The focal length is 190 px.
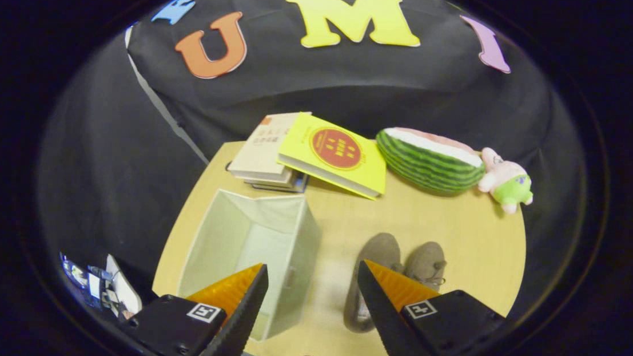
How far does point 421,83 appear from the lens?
453mm

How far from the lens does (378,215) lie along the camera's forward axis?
430mm

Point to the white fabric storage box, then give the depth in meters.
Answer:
[250,240], 0.435 meters

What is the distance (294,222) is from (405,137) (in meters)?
0.34

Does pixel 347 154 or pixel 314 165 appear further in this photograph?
pixel 347 154

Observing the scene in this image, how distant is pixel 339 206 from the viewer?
46.7cm

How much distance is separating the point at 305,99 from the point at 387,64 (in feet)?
1.02

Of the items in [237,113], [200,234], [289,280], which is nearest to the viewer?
[289,280]

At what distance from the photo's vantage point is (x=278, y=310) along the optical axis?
20.0 centimetres

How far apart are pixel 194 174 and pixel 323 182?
80.4cm

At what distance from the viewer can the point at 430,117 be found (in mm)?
545

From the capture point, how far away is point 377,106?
57.1cm

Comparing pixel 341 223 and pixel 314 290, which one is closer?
pixel 314 290

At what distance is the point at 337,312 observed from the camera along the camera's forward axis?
0.28 metres

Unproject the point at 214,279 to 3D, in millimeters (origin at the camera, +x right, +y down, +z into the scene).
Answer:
(-226, 250, 312)

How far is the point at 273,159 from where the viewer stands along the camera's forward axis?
1.474 ft

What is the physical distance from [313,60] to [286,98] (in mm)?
186

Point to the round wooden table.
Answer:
(470, 251)

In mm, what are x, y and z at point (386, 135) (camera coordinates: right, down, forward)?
(180, -128, 454)
